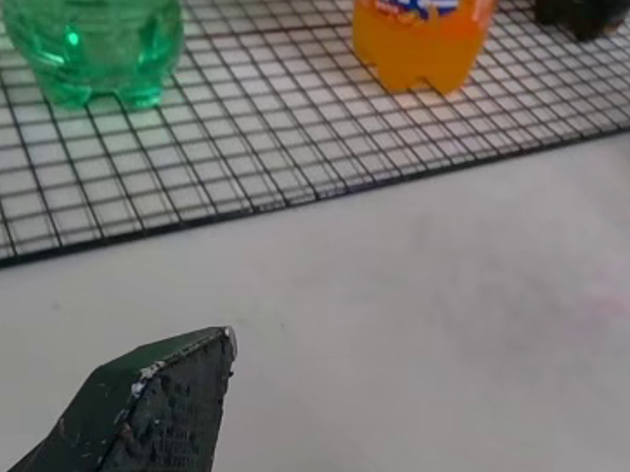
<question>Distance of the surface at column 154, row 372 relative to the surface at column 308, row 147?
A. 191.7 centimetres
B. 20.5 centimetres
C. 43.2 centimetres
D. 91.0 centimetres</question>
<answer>B. 20.5 centimetres</answer>
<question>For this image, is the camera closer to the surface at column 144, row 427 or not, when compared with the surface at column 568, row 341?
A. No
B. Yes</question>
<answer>B. Yes</answer>
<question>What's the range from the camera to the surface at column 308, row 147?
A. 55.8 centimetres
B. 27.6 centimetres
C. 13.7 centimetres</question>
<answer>B. 27.6 centimetres</answer>
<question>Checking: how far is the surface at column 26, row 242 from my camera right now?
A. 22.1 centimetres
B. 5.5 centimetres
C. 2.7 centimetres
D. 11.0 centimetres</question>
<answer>A. 22.1 centimetres</answer>
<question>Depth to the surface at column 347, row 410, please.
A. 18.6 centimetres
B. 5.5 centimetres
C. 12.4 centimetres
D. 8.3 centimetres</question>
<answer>A. 18.6 centimetres</answer>
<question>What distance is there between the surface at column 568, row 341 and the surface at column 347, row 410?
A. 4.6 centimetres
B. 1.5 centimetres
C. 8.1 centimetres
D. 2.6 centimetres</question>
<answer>C. 8.1 centimetres</answer>
